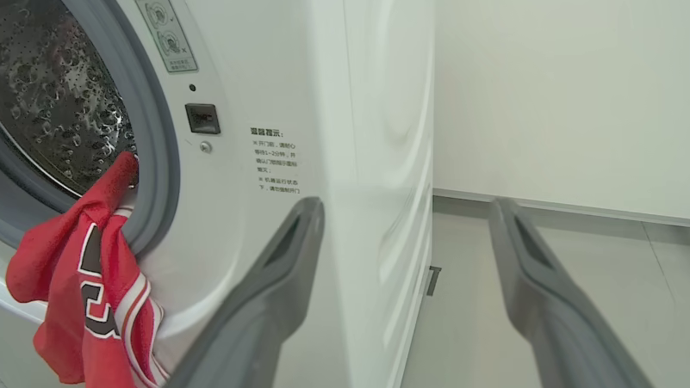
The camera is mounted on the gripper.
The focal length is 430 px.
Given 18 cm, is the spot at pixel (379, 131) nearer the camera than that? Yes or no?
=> no
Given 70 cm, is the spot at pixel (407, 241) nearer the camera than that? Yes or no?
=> yes
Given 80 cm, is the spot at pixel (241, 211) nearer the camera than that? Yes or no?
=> yes
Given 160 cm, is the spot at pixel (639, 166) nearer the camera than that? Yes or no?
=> yes
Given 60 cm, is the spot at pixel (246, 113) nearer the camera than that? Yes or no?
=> yes
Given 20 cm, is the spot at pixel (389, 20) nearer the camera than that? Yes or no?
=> no
